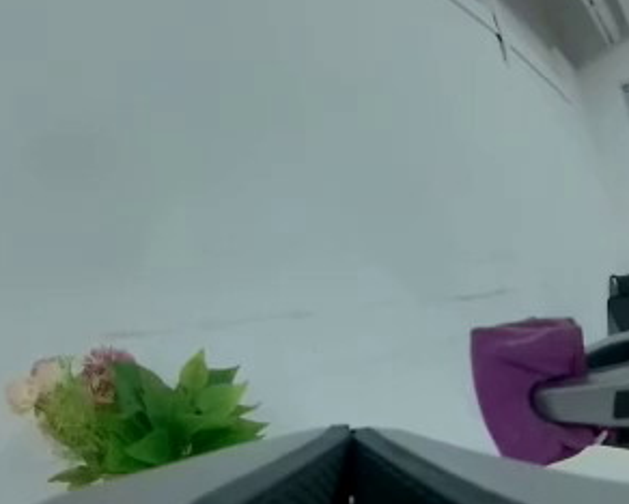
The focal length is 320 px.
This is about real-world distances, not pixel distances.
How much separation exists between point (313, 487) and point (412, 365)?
24.64 inches

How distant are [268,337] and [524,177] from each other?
42.11 inches

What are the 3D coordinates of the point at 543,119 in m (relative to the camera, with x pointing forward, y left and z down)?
(1.246, -1.058, -0.644)

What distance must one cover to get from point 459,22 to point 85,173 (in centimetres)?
126.5

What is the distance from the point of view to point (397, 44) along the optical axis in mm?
778

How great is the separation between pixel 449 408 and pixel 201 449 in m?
0.615

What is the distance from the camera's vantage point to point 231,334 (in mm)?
483

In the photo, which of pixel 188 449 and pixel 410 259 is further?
pixel 410 259

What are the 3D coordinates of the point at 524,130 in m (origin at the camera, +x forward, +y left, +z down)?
(1.096, -0.825, -0.501)

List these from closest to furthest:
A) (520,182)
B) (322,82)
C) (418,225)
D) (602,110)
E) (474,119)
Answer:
(322,82) < (418,225) < (474,119) < (520,182) < (602,110)

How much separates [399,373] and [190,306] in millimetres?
426

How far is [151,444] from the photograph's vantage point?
0.782ft

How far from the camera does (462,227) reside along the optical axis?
2.581ft

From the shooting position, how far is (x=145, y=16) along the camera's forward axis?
474 mm

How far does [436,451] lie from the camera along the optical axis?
0.081 metres

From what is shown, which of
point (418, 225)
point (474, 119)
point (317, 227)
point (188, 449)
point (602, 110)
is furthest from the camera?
point (602, 110)

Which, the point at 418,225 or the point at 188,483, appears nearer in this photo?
the point at 188,483

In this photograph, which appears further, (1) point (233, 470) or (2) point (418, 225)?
(2) point (418, 225)

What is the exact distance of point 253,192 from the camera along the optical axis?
1.749 feet

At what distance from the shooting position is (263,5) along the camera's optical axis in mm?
594

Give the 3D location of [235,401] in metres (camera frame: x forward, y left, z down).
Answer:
(0.321, 0.085, 0.156)

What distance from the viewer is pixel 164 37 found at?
1.603 feet

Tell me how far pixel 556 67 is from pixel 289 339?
237.0 centimetres
